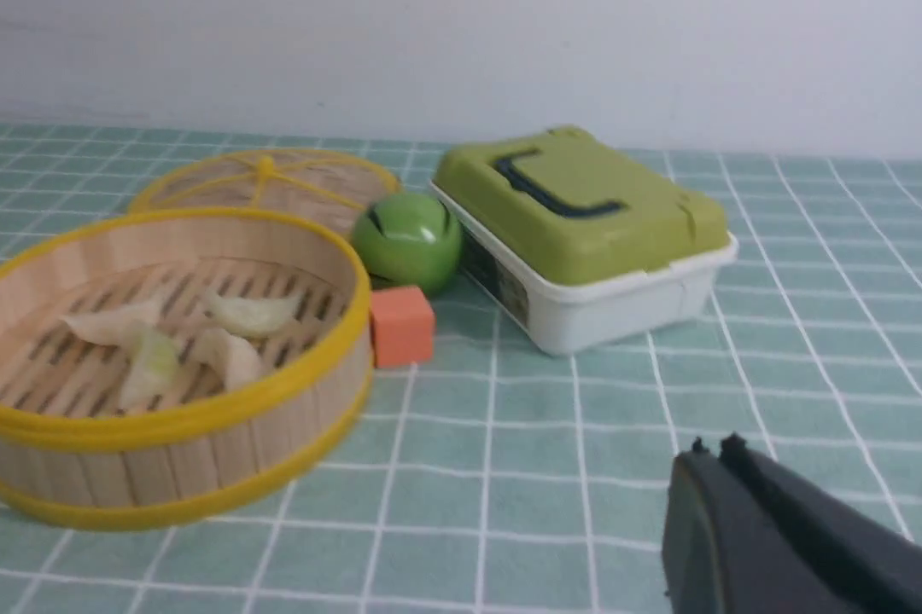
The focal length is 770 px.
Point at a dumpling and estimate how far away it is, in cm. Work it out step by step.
Location: (223, 350)
Opposite edges: (215, 370), (247, 340)
Size in the image = sqrt((247 - 215)**2 + (370 - 340)**2) = 44 px
True size ~ 2.2 cm
Depth = focal length * true size / size in the image = 770 * 2.2 / 44 = 38.5 cm
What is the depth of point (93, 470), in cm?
34.4
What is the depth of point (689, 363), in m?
0.46
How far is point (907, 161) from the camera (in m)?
0.70
